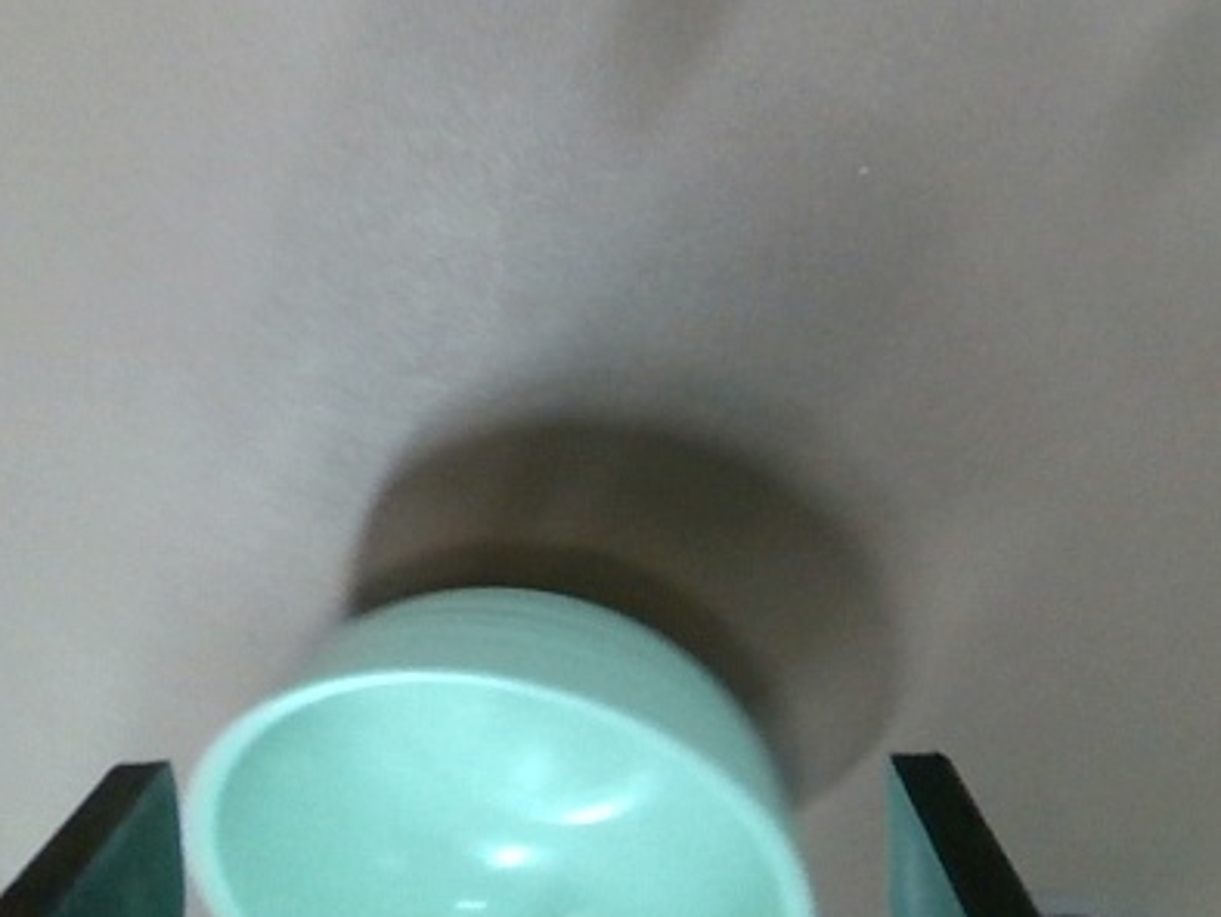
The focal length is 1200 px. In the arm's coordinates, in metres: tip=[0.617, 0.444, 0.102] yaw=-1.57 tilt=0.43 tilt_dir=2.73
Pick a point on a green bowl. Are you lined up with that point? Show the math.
Green bowl: pixel (503, 859)
Going straight down, the gripper lands at: (650, 387)
Error right in the picture ≈ -0.031 m
Error up in the picture ≈ -0.121 m
Picture right, in the arm's axes = (cos(yaw), sin(yaw)) = (cos(-1.57), sin(-1.57)) = (0.001, -1.000)
Picture up, in the arm's axes = (-sin(yaw), cos(yaw)) = (1.000, 0.001)
Move = error right × picture right + error up × picture up = -0.031 × (0.001, -1.000) + (-0.121) × (1.000, 0.001) = (-0.121, 0.031) m
Target = tip + move = (0.617, 0.444) + (-0.121, 0.031) = (0.496, 0.475) m
Distance to move = √((-0.121)² + 0.031²) = 0.125 m
Lined up (within 0.02 m)? 0.125 ≥ 0.02, so no
